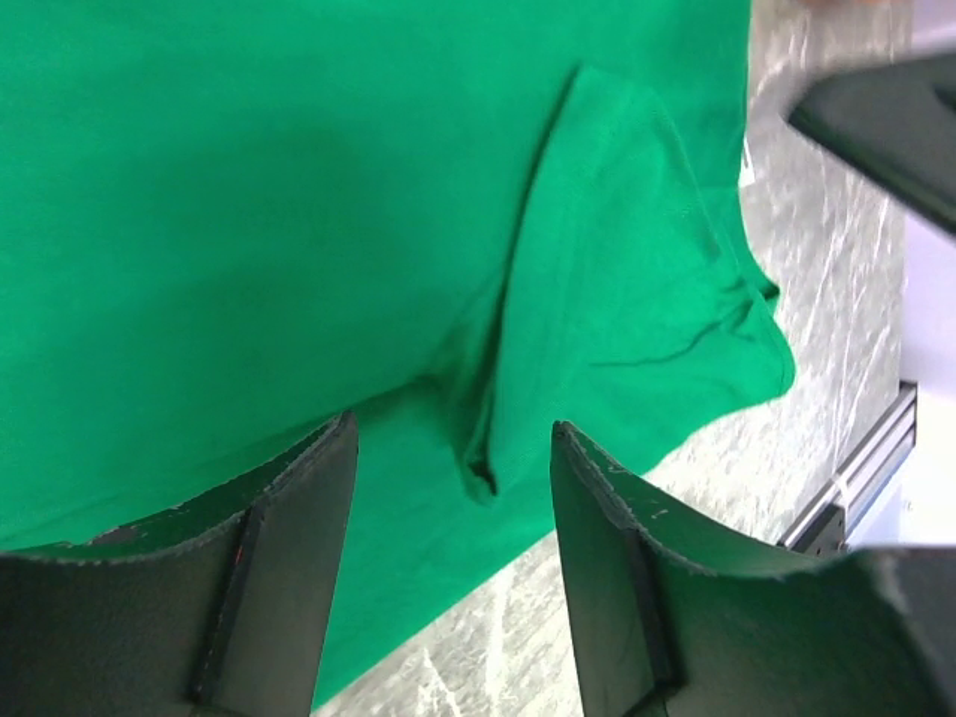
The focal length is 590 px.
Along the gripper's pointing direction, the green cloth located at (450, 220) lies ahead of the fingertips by 0.08 metres.
